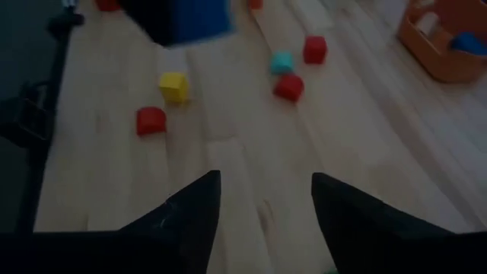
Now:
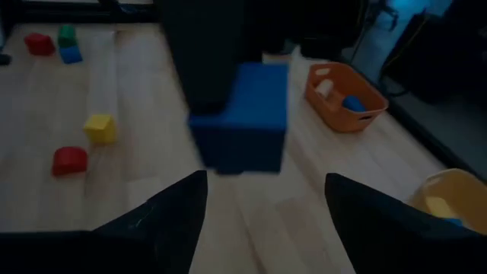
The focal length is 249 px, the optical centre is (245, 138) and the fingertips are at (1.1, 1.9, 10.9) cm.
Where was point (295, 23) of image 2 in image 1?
out of view
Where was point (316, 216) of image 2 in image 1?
[415, 183]
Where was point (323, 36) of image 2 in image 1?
out of view
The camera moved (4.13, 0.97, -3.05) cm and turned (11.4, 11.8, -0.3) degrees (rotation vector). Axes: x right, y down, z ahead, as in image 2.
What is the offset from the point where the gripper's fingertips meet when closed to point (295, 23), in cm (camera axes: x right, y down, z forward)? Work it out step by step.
Same point in image 1: out of view, so can't triangulate
Depth by eye ≈ 16.0 cm
Right of the camera = (x − centre x) × depth ÷ focal length = (295 − 245) × 16.0 ÷ 249 = 3.2 cm
Down from the camera = (y − centre y) × depth ÷ focal length = (23 − 138) × 16.0 ÷ 249 = -7.4 cm
From the fingertips = (right, down, depth) − fingertips = (3.2, -7.4, 16.0) − (1.1, 1.9, 10.9) = (2.1, -9.3, 5.1) cm
Between the fingers? no
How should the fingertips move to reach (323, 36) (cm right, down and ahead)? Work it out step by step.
Same point in image 1: out of view, so can't triangulate
Depth by eye ≈ 16.2 cm
Right of the camera = (x − centre x) × depth ÷ focal length = (323 − 245) × 16.2 ÷ 249 = 5.1 cm
Down from the camera = (y − centre y) × depth ÷ focal length = (36 − 138) × 16.2 ÷ 249 = -6.6 cm
From the fingertips = (right, down, depth) − fingertips = (5.1, -6.6, 16.2) − (1.1, 1.9, 10.9) = (4.0, -8.5, 5.3) cm
Between the fingers? no
